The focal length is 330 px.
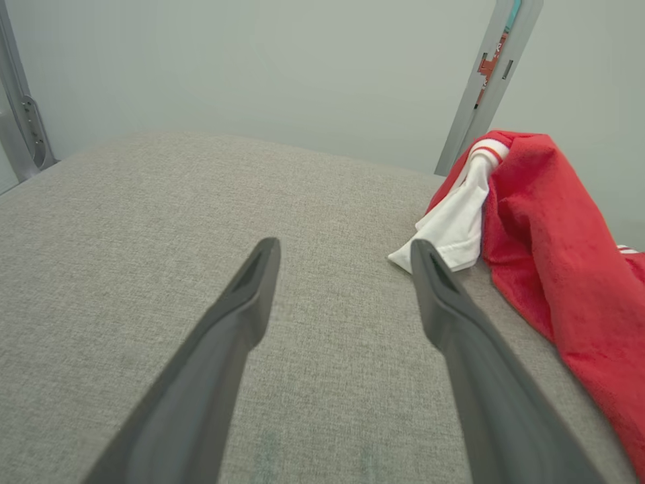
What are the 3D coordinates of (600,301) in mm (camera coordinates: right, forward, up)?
(175, 195, -38)

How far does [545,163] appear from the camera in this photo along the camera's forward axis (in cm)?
21.5

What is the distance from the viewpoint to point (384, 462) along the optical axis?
0.161 metres

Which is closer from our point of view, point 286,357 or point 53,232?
point 286,357

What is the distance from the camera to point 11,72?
27.28 inches

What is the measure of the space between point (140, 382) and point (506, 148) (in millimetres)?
273

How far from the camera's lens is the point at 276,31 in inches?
24.19

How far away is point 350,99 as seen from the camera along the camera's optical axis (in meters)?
0.668

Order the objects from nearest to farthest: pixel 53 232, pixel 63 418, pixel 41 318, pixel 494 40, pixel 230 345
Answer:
pixel 230 345 < pixel 63 418 < pixel 41 318 < pixel 53 232 < pixel 494 40

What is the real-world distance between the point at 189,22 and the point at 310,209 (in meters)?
0.569

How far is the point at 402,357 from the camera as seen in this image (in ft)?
0.659

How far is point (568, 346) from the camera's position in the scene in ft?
0.672

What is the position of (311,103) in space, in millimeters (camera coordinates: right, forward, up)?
(-22, 685, 296)

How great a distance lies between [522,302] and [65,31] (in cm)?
95.0

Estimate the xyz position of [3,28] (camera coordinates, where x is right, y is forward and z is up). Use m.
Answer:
(-0.672, 0.654, 0.447)

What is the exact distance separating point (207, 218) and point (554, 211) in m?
0.262

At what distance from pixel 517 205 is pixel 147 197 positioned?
1.003 feet

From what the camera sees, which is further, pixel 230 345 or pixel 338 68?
pixel 338 68

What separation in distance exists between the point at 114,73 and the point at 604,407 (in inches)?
36.87

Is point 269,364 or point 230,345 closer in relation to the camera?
point 230,345

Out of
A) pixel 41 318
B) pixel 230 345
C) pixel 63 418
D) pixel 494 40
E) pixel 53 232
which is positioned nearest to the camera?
pixel 230 345

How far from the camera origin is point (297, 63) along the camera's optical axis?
64.2 cm

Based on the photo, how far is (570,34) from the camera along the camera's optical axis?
54.5 centimetres
